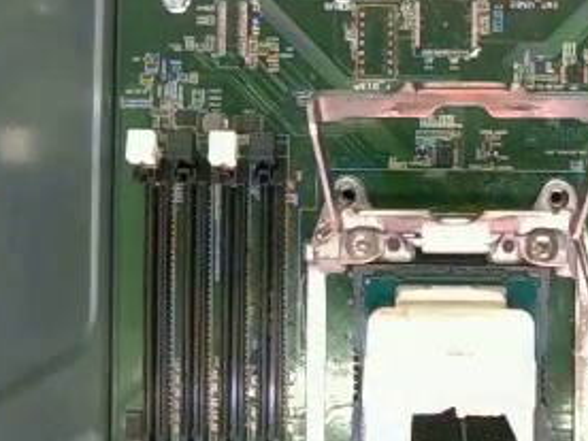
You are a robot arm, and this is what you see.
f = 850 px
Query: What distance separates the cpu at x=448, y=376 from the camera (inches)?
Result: Maybe 9 inches.
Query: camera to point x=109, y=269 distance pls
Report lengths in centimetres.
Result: Somewhere near 24 centimetres.
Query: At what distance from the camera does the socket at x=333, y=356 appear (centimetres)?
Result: Roughly 23 centimetres.
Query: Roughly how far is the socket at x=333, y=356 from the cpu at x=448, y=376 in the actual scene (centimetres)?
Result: Somewhere around 3 centimetres.
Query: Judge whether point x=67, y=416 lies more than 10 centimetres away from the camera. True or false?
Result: true
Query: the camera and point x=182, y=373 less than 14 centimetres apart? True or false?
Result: false
